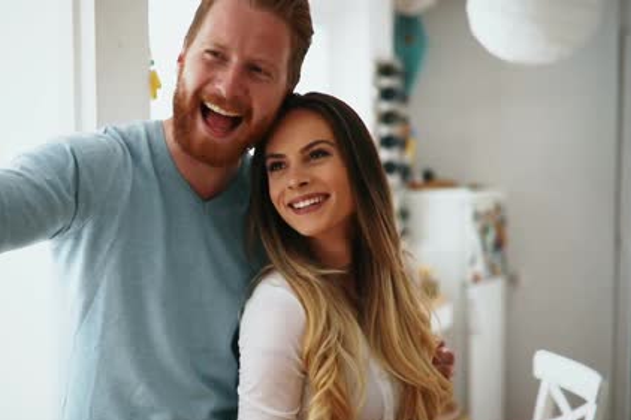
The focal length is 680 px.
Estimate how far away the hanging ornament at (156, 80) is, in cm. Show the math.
Edges: (153, 59), (154, 100)
Physical size ≈ 10.0 cm
Size in pixels = √((154 - 153)² + (100 - 59)²) = 41 px
Depth = focal length × physical size / size in pixels = 680 × 10.0 / 41 = 165.9 cm
